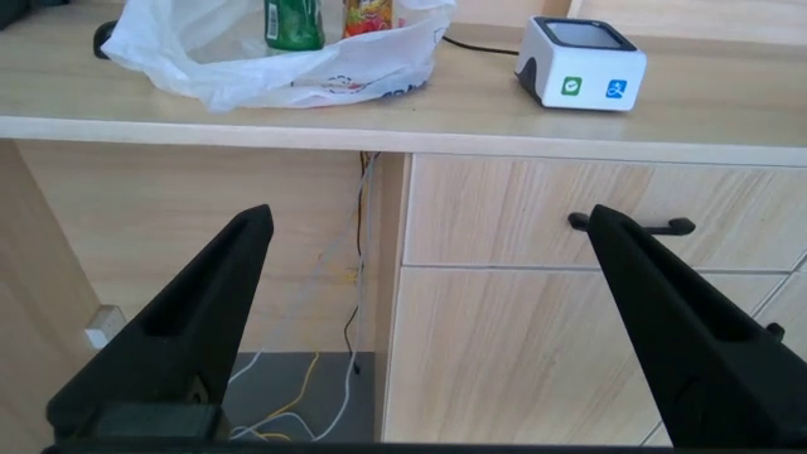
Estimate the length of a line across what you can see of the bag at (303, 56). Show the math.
Actual size ~ 28.9 cm
Edge pixels: (107, 56), (433, 56)
Size in pixels = 433 - 107 = 326 px
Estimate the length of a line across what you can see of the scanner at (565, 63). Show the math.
Actual size ~ 13.2 cm
Edge pixels: (517, 59), (646, 70)
Size in pixels = sqrt((646 - 517)**2 + (70 - 59)**2) = 129 px
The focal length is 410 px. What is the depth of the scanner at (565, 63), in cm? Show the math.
Depth = focal length * actual size / size in pixels = 410 * 13.2 / 129 = 42.0 cm
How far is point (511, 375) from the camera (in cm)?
59.4
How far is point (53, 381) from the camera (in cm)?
97.0
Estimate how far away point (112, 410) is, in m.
0.06
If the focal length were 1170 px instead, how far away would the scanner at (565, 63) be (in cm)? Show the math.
Depth = focal length * actual size / size in pixels = 1170 * 13.2 / 129 = 119.7 cm
